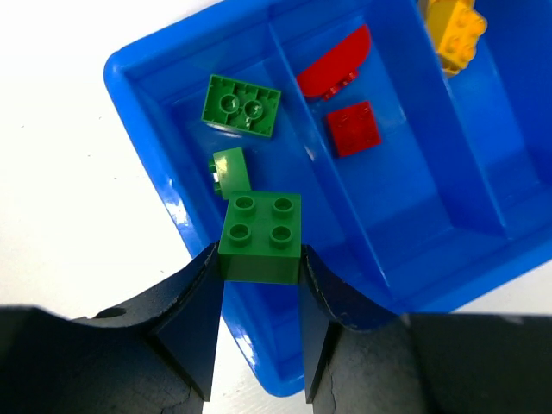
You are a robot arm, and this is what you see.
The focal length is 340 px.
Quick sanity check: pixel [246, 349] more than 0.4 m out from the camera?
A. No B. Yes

A.

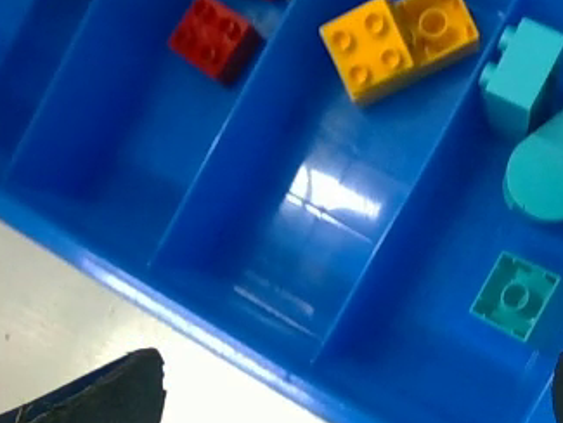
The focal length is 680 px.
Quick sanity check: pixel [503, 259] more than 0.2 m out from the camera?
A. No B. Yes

B.

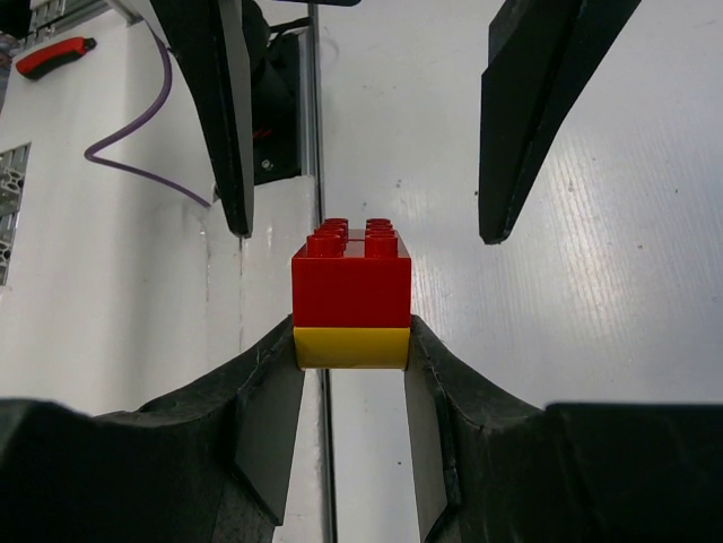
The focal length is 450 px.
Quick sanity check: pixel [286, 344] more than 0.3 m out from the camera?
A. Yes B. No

B.

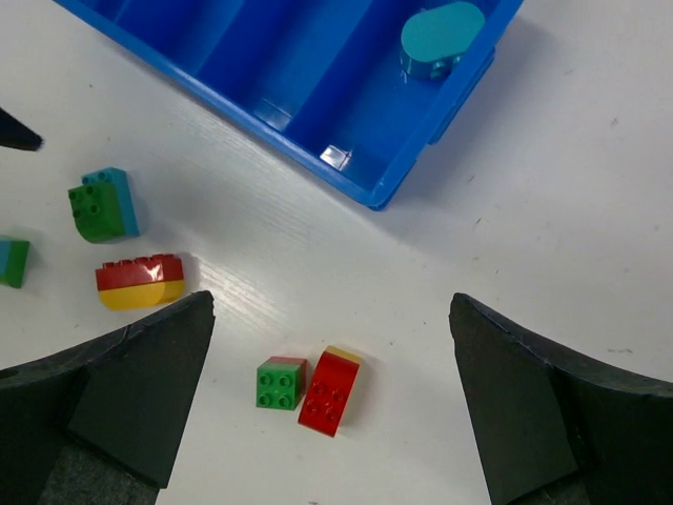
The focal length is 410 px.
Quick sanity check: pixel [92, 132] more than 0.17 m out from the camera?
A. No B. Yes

B.

